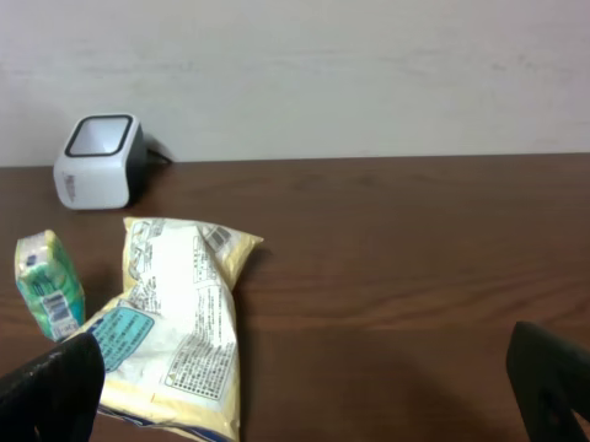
Question: Is the green packet leftward or rightward of the gripper? Tell me briefly.
Answer: Relative to my fingers, the green packet is on my left.

Question: depth from camera for the green packet
Use centimetres. Tell me briefly.
Answer: The green packet lies at roughly 28.5 centimeters from the camera.

